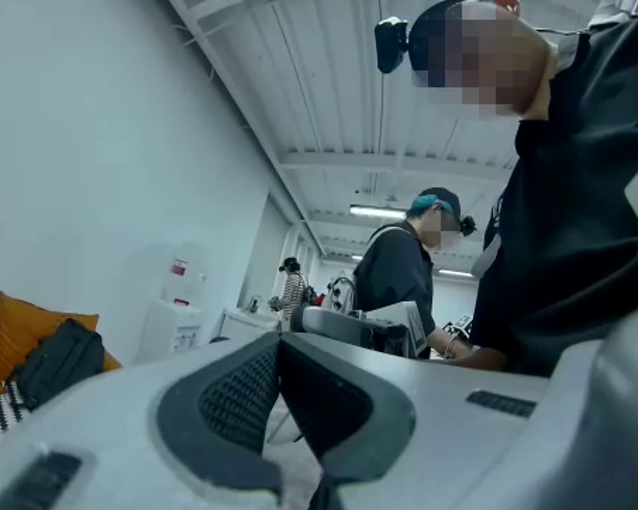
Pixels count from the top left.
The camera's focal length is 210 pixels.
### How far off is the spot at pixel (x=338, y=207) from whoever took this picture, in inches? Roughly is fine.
156 in

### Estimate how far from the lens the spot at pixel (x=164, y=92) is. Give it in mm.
953 mm

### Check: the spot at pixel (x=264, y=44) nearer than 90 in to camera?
yes

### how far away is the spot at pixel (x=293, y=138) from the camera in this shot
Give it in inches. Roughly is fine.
91 in

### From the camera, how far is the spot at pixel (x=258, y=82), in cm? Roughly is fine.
154 cm

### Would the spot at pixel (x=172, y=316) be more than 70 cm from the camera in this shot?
yes

